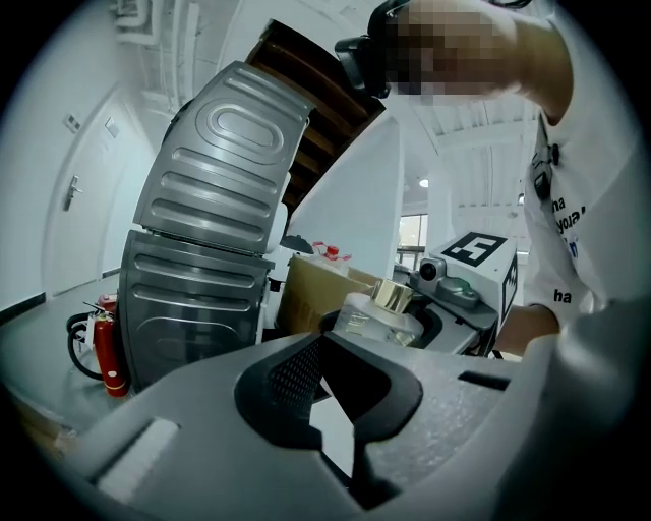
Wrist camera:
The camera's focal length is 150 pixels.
The spot at pixel (x=340, y=147) is at a depth of 1.467 m.
The camera sees the spot at pixel (x=271, y=300) at a depth of 1.186 m.
Seen from the camera, of the spot at pixel (x=321, y=171) and the spot at pixel (x=203, y=145) the further one is the spot at pixel (x=321, y=171).
The distance between the lens and the spot at pixel (x=410, y=234) is 6.235 m.
From the spot at pixel (x=345, y=281) to the spot at pixel (x=410, y=234) it is 6.824 m.
Looking through the camera, the spot at pixel (x=215, y=186) is about 0.423 m away.
The distance from the camera to the spot at pixel (x=345, y=281) is 0.576 m.
